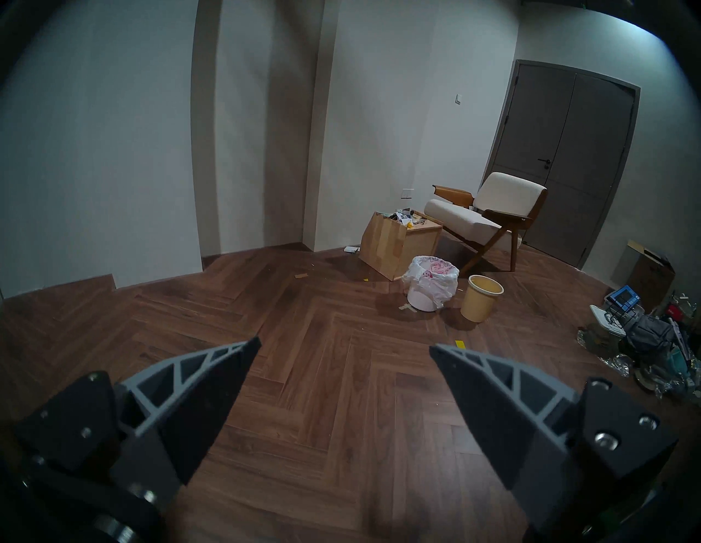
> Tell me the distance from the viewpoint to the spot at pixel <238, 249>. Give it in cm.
186.9 centimeters.
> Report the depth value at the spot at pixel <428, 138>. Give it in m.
2.572 meters.
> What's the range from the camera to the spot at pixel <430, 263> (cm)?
151.3 centimeters.
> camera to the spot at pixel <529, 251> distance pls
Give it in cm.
293.5 centimeters.
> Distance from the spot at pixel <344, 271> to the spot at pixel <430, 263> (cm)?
59.3 centimeters.
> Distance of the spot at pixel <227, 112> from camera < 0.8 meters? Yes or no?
No.
